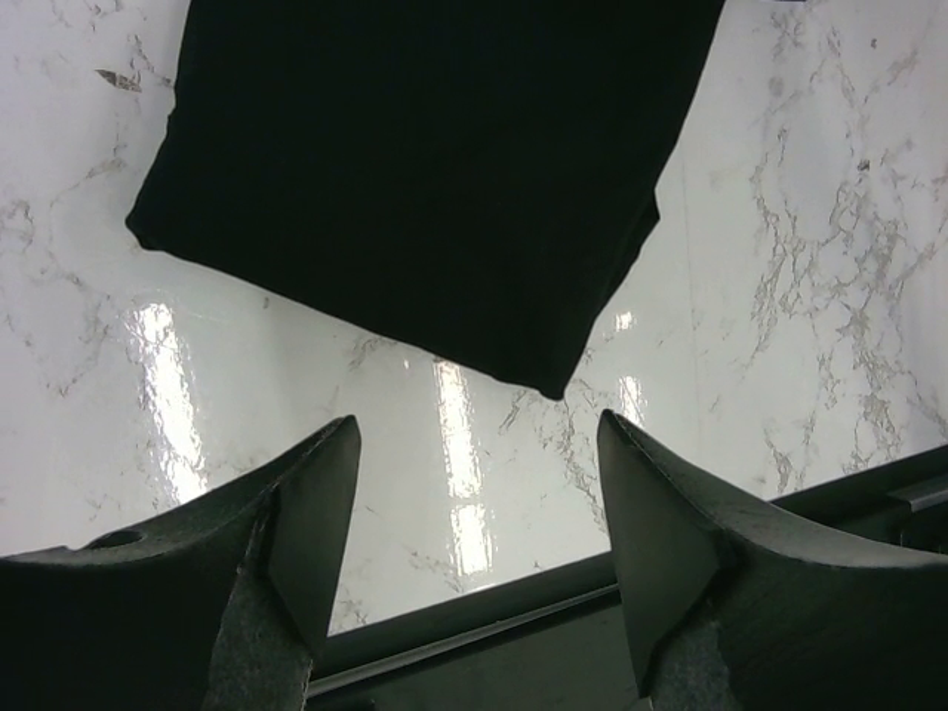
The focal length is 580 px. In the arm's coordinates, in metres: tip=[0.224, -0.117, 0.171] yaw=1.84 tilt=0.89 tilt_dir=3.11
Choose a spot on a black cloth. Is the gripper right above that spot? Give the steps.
Black cloth: pixel (433, 171)
Going straight down, the gripper lands at: (371, 382)
Error right in the image ≈ 0.028 m
Error up in the image ≈ 0.105 m
Image right, in the arm's axes = (cos(yaw), sin(yaw)) = (cos(1.84), sin(1.84)) = (-0.266, 0.964)
Image up, in the arm's axes = (-sin(yaw), cos(yaw)) = (-0.964, -0.266)
Move = error right × image right + error up × image up = 0.028 × (-0.266, 0.964) + 0.105 × (-0.964, -0.266) = (-0.109, -0.001) m
Goal = tip + move = (0.224, -0.117) + (-0.109, -0.001) = (0.115, -0.118) m
Distance to move = √((-0.109)² + (-0.001)²) = 0.109 m
Lined up (within 0.02 m)? 0.109 ≥ 0.02, so no
